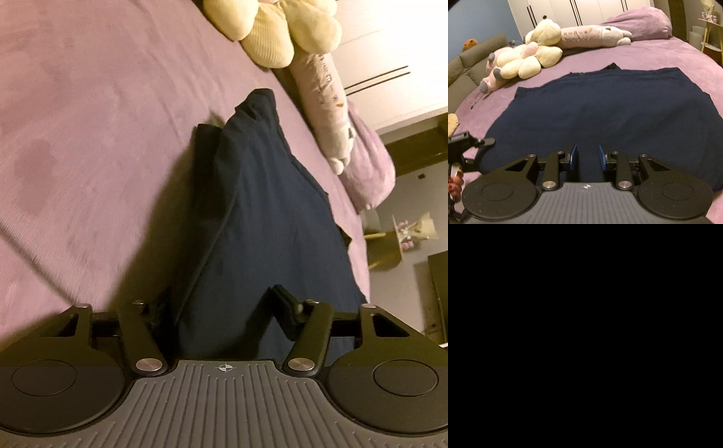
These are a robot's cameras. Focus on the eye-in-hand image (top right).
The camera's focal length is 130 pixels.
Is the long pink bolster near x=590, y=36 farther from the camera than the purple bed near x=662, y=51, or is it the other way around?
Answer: long pink bolster
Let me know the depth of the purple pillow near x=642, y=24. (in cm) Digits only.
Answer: 61.9
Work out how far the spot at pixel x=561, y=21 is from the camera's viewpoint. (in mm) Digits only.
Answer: 1742
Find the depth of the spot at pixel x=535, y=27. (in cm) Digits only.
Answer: 184.3
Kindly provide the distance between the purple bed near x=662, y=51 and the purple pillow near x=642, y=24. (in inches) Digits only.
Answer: 12.7
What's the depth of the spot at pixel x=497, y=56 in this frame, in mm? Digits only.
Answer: 749
